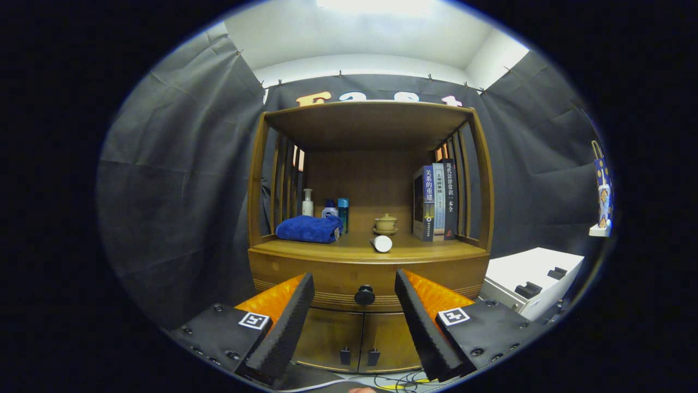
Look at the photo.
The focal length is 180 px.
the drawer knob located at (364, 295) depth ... 281 mm.
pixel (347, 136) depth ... 585 mm.
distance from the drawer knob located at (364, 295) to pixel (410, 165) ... 599 mm.
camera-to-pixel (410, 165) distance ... 700 mm.
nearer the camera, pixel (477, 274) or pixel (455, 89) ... Pixel (477, 274).
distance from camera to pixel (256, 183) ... 391 mm.
